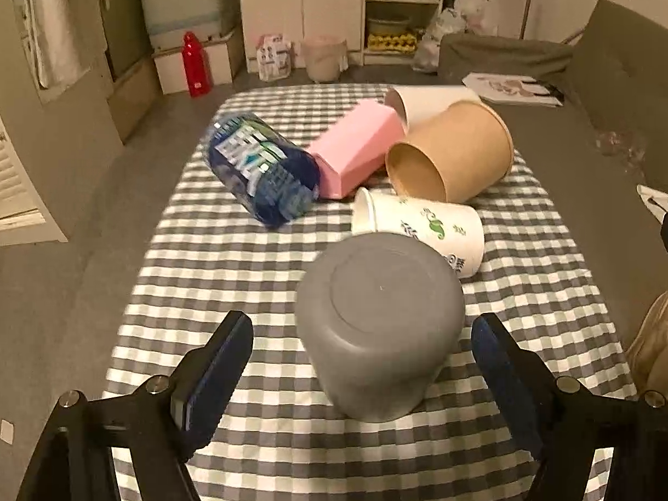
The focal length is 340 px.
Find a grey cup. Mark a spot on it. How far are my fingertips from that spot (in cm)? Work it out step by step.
Where the fingertips would meet: pixel (360, 315), depth ≈ 13.1 cm
Grey cup: pixel (380, 324), depth ≈ 11.9 cm
Forward = object depth - fingertip depth = 11.9 - 13.1 = -1.2 cm
Right of the fingertips ≈ 0.7 cm
Down from the fingertips ≈ 0.0 cm
Distance = √(forward² + right² + down²) = √((-1.2)² + 0.7² + 0.0²) = 1.4 cm
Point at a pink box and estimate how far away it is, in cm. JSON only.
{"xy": [358, 147], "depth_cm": 29.1}
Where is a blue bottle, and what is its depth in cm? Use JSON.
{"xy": [262, 169], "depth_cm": 24.0}
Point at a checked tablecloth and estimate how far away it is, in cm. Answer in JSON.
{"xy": [243, 269], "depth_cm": 25.3}
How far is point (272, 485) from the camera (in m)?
0.14
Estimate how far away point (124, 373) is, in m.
0.18
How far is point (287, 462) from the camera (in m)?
0.16
